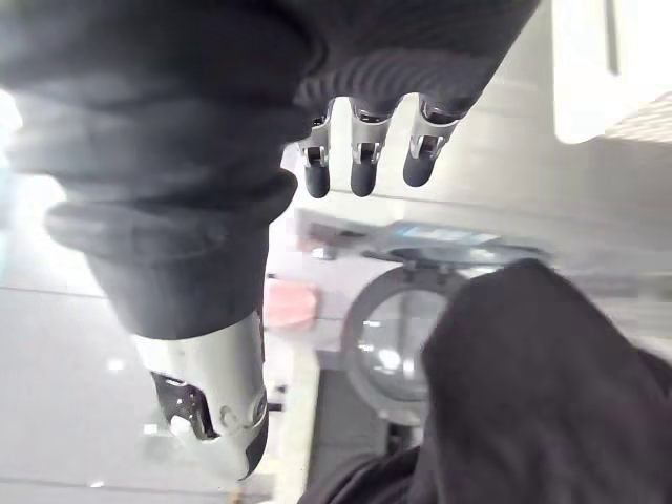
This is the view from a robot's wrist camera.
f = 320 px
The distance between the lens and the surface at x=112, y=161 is 4.8cm.
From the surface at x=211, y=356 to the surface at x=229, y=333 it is 0.7cm.
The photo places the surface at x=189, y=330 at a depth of 6.7cm.
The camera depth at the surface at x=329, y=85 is 6.4cm.
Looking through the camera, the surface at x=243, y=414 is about 8.1cm away.
